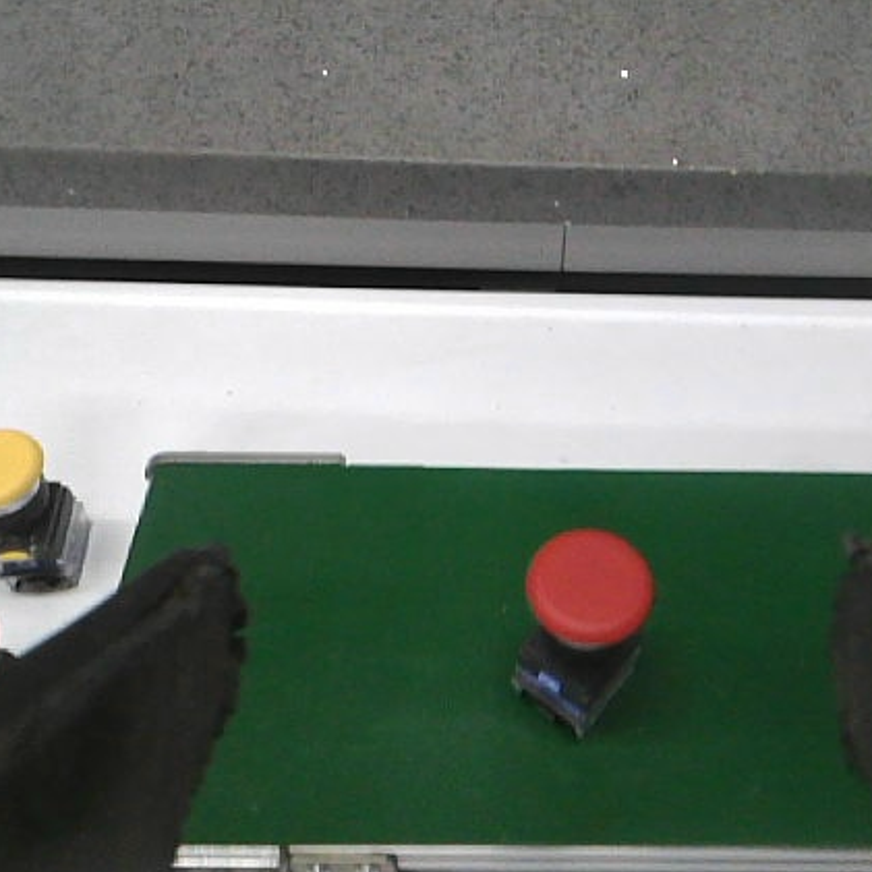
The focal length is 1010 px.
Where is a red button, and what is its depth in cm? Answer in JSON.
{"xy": [587, 583], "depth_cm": 30.7}
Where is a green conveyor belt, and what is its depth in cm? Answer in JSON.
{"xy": [380, 728], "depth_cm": 34.5}
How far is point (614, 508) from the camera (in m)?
0.402
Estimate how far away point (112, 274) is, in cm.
57.0
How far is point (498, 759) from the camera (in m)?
0.339
